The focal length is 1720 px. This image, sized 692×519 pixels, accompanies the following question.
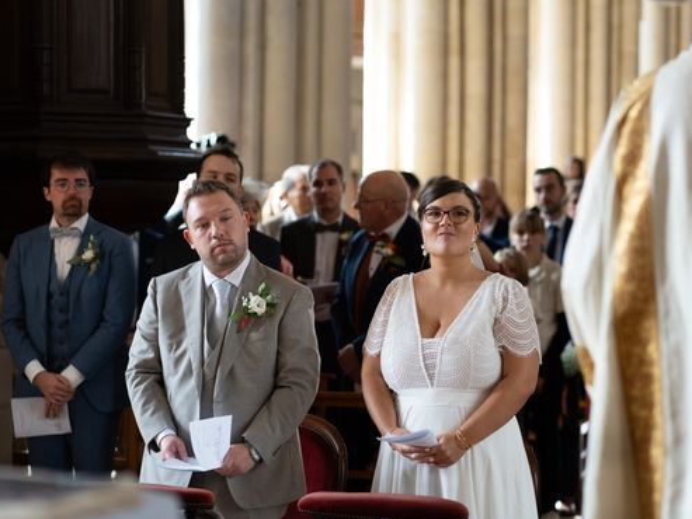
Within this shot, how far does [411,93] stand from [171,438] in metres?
12.8

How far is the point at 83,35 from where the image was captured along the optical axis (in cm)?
789

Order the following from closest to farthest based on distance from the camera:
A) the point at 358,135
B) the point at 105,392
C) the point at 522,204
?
1. the point at 105,392
2. the point at 522,204
3. the point at 358,135

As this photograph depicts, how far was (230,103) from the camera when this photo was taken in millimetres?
12987

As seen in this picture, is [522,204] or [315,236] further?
[522,204]

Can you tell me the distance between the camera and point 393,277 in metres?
7.80

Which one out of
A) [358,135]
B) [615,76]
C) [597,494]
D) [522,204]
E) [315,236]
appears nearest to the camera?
[597,494]

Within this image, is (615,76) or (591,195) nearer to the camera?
(591,195)

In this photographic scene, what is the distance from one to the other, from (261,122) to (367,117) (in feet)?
16.9

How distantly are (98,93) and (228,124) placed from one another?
16.7 feet

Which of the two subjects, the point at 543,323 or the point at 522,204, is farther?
the point at 522,204

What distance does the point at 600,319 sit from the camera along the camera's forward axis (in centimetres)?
414

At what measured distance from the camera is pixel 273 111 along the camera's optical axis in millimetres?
13317

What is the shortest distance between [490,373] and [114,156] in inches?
101

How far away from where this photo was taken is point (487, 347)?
593cm

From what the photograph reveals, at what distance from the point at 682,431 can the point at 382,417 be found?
212 cm

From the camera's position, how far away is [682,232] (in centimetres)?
400

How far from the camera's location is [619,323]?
4073 millimetres

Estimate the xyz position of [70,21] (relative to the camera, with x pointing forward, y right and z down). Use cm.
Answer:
(788, -125, -108)

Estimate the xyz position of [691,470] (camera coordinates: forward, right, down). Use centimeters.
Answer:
(392, 79, 48)

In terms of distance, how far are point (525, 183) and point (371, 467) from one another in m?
12.1

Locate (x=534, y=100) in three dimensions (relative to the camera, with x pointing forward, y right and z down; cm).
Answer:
(2426, 266, -225)

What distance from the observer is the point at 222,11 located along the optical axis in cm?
1302
